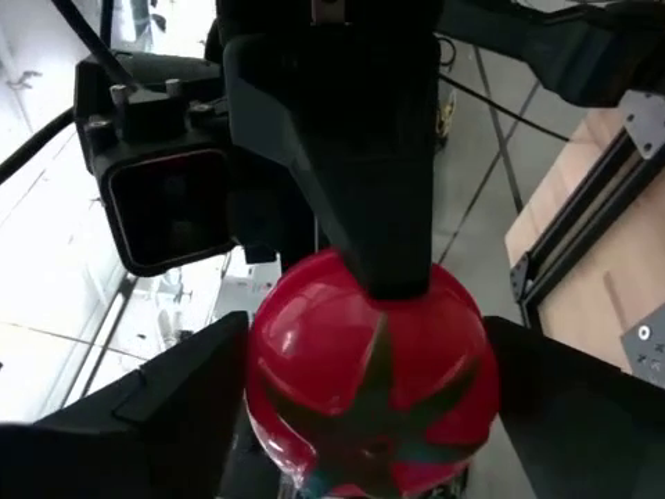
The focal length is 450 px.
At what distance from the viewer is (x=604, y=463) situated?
67 mm

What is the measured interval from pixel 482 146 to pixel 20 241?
3446 millimetres

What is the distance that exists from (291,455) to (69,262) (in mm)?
4123

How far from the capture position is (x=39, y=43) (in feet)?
9.699

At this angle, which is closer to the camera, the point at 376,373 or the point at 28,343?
the point at 376,373

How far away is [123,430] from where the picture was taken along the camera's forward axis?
5.4 cm

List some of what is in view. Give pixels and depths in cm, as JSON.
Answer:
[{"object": "ball", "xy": [366, 374], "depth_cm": 8.1}]

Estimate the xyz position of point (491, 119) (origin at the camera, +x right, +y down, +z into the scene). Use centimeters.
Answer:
(118.7, -97.1, 338.3)

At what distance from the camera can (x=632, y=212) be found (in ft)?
1.712

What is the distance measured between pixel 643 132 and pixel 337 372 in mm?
548

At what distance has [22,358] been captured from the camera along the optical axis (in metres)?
3.226

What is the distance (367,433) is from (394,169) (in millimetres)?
51

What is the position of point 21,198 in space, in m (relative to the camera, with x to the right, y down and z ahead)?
(-2.149, -0.349, 3.037)

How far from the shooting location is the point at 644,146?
19.02 inches

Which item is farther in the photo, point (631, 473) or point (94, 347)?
point (94, 347)

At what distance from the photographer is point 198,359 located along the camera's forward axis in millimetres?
78

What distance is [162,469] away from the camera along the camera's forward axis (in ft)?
0.204
